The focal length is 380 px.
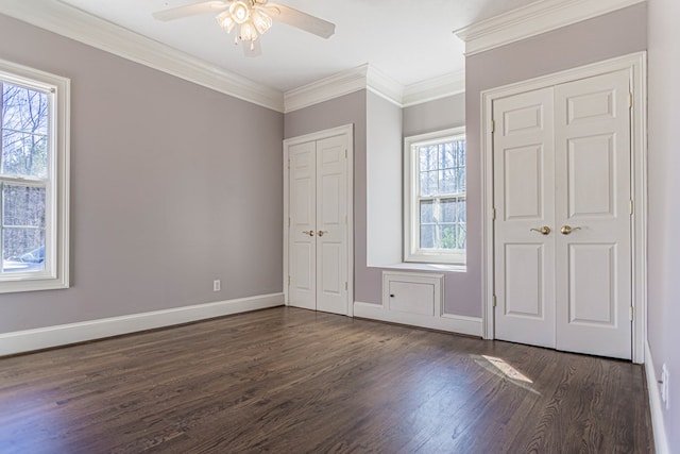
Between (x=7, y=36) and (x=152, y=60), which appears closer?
(x=7, y=36)

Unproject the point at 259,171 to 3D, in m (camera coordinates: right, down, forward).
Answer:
(-1.01, -0.70, 4.80)

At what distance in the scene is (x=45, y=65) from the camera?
3.07m

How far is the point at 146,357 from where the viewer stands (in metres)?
2.84

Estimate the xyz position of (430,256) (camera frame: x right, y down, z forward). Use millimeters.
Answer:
(1091, 357, 4566)

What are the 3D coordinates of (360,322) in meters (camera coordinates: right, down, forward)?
(0.22, 1.02, 4.05)

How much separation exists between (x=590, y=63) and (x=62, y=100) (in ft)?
13.8

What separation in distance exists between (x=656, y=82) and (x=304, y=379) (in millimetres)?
2729

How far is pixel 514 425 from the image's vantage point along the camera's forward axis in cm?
180

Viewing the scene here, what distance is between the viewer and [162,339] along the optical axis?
3348mm

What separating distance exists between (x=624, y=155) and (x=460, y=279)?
1.58m

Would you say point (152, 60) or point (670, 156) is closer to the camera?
point (670, 156)

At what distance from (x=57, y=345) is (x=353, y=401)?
2.57 meters

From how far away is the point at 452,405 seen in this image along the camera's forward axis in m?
2.02

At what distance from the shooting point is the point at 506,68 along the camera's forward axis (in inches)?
130

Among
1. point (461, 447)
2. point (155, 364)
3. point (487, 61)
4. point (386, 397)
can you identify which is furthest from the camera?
point (487, 61)

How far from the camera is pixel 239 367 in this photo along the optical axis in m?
2.63

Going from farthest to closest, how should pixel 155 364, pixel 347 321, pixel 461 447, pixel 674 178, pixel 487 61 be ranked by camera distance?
1. pixel 347 321
2. pixel 487 61
3. pixel 155 364
4. pixel 461 447
5. pixel 674 178

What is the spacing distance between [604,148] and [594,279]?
977 mm

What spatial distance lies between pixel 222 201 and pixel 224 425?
2.96 metres

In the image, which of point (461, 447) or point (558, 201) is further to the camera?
point (558, 201)

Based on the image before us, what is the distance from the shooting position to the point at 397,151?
4.79m

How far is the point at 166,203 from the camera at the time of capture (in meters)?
3.85
